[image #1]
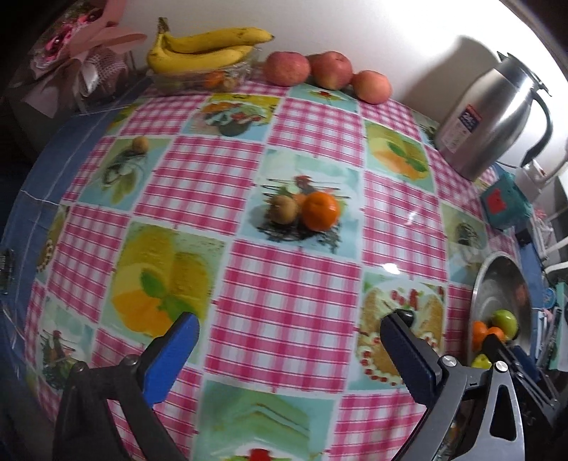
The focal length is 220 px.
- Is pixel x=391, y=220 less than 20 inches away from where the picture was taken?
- yes
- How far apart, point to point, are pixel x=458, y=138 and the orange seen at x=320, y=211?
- Best guess: 12.1 inches.
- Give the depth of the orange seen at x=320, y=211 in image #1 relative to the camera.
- Close to 7.3 inches.
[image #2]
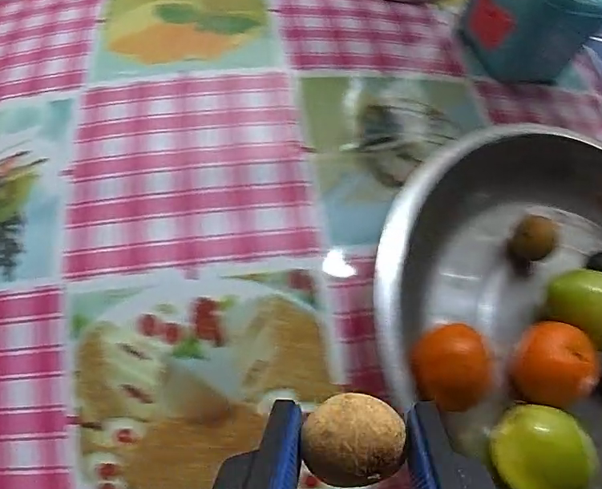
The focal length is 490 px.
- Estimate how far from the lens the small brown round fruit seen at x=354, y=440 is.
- It's about 3.8 inches away.
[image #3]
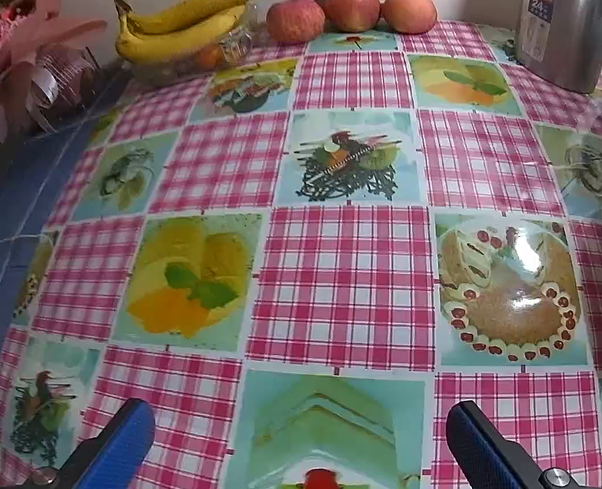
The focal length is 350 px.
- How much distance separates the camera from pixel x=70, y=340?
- Roughly 10.0 inches from the viewpoint.
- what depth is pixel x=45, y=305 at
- That's 11.1 inches.
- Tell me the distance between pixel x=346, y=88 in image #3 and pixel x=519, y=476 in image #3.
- They're about 14.3 inches apart.
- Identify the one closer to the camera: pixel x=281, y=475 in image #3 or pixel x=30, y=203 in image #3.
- That would be pixel x=281, y=475 in image #3.
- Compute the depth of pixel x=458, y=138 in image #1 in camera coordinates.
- Its depth is about 9.6 inches.
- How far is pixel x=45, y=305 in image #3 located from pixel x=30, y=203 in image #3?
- 7.8 inches
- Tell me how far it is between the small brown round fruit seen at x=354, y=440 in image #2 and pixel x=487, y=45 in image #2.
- About 11.8 inches.
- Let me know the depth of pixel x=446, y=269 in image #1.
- Maybe 8.4 inches.
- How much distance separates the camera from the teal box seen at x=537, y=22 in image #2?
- Its depth is about 10.3 inches.
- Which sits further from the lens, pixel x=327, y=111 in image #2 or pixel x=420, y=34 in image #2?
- pixel x=420, y=34 in image #2
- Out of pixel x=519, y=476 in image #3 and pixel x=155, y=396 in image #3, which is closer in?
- pixel x=519, y=476 in image #3
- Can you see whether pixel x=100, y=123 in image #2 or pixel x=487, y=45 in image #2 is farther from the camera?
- Pixel x=487, y=45 in image #2 is the farther one.
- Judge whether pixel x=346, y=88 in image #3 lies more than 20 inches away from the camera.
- no
